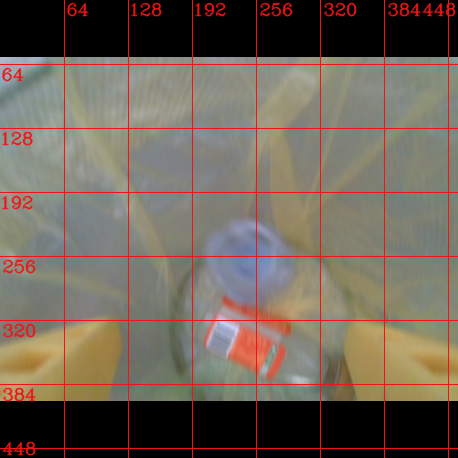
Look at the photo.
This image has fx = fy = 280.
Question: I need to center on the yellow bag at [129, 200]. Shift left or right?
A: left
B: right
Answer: A

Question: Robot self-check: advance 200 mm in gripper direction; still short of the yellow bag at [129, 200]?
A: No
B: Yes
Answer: A

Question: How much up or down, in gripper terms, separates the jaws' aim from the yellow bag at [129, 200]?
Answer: 6 mm up.

